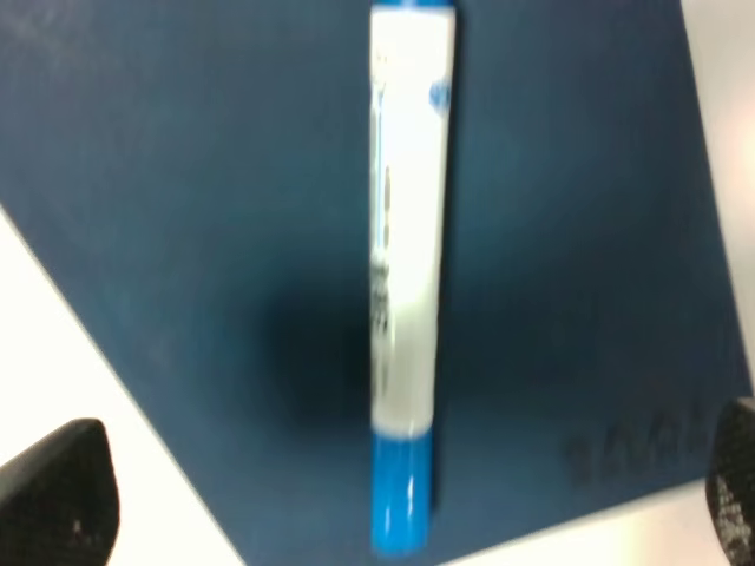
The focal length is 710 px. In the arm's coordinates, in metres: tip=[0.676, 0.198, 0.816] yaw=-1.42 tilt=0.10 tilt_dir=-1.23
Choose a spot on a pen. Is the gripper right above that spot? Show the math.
Pen: pixel (409, 32)
Spot straight below the gripper: (374, 328)
Error right in the picture ≈ 0.007 m
Error up in the picture ≈ 0.068 m
Picture right, in the arm's axes = (cos(yaw), sin(yaw)) = (cos(-1.42), sin(-1.42)) = (0.150, -0.989)
Picture up, in the arm's axes = (-sin(yaw), cos(yaw)) = (0.989, 0.150)
Move = error right · picture right + error up · picture up = 0.007 · (0.150, -0.989) + 0.068 · (0.989, 0.150) = (0.068, 0.003) m
New position = tip + move = (0.676, 0.198) + (0.068, 0.003) = (0.744, 0.201) m
Length of the move = √(0.068² + 0.003²) = 0.068 m
Lined up (within 0.02 m)? 0.068 ≥ 0.02, so no
